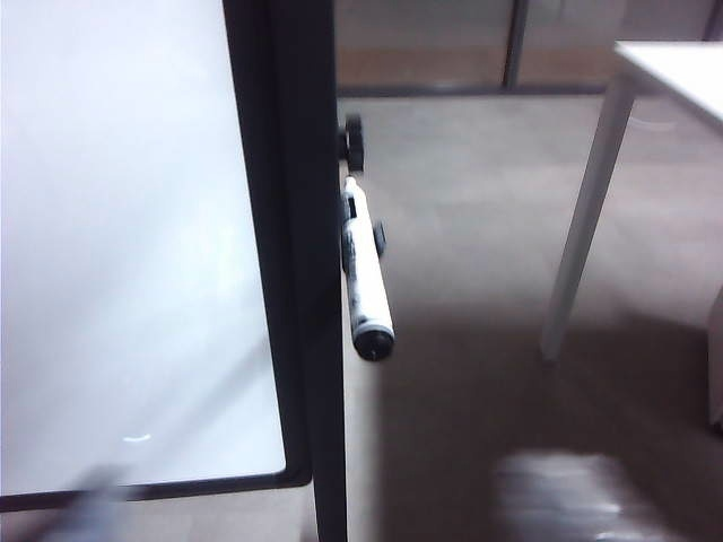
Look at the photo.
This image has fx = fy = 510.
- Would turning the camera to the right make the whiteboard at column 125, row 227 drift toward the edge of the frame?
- Yes.
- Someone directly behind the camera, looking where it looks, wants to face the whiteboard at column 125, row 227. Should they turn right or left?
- Left.
